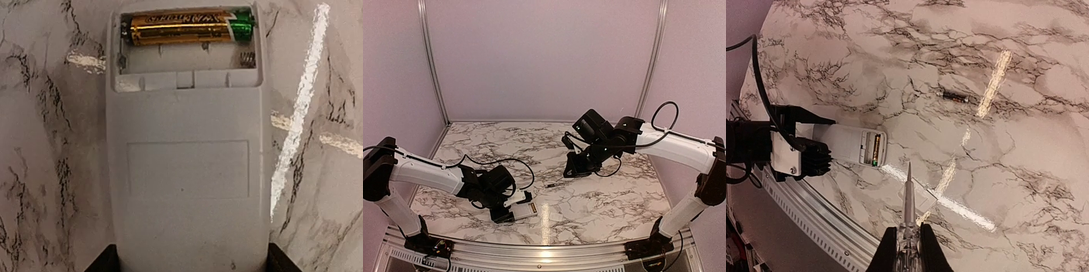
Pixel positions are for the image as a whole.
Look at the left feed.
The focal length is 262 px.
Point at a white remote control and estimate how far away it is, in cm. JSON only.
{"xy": [188, 186], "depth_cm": 7.9}
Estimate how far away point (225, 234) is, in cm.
7.8
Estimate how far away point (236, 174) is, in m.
0.078
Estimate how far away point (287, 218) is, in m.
0.098
